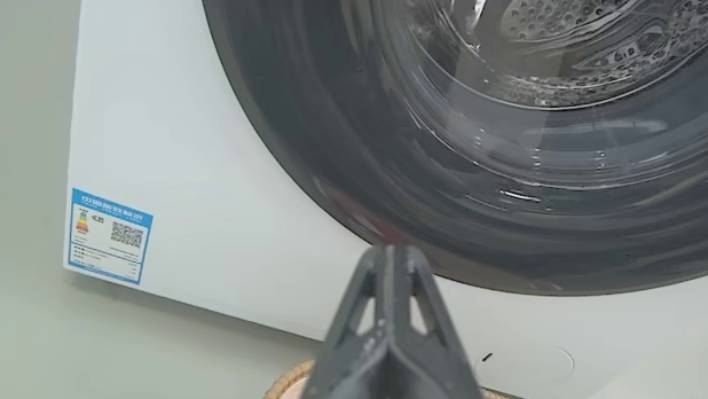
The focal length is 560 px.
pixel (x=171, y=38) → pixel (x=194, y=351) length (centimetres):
33.6
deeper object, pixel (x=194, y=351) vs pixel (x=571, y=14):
pixel (x=194, y=351)
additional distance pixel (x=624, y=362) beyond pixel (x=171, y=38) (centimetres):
21.4
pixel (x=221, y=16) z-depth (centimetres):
35.6
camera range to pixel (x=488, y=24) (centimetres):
40.7
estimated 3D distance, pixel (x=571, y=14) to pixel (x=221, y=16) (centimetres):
24.2
